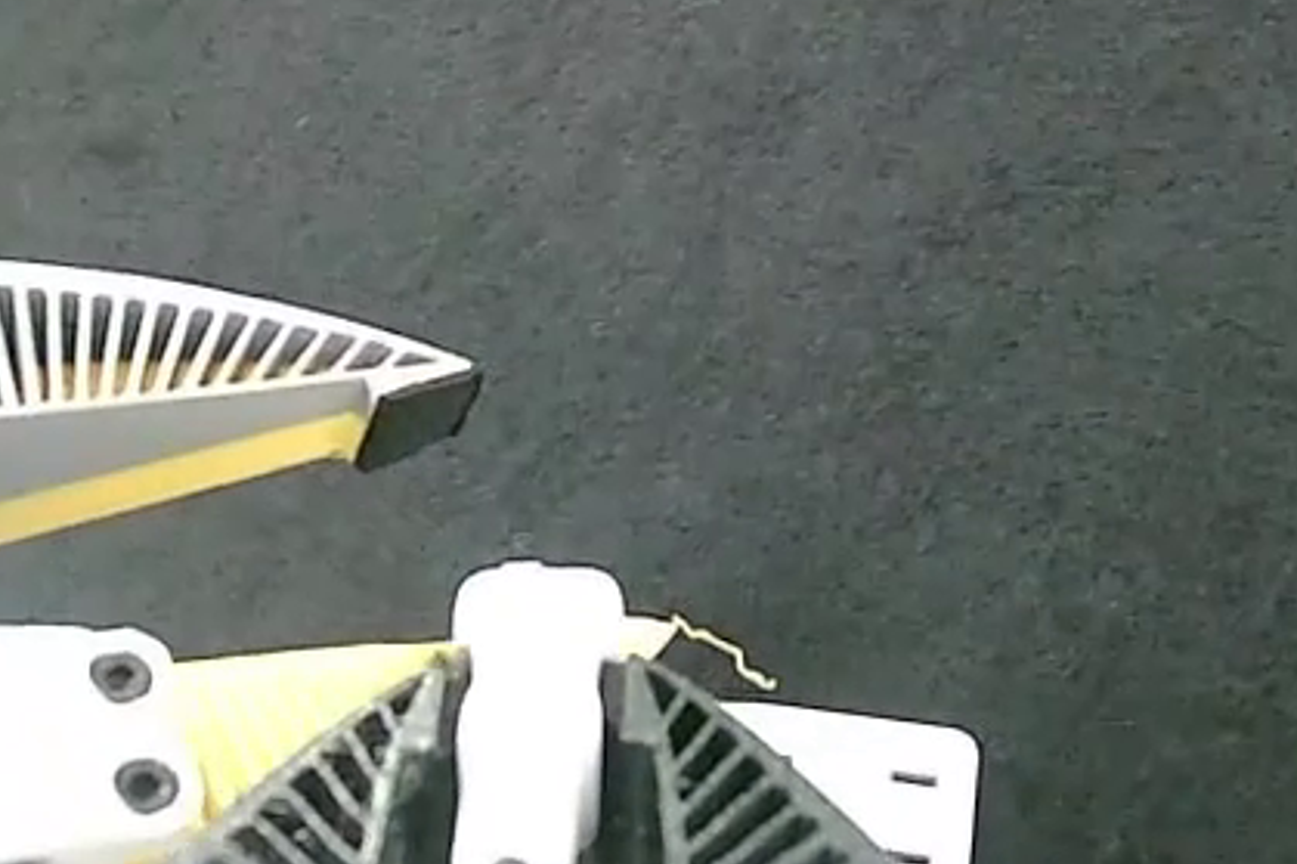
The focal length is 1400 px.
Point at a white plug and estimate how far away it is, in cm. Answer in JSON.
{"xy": [540, 624], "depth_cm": 13.2}
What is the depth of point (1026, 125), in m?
0.262
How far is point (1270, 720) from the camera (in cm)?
22.0
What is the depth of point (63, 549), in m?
0.272
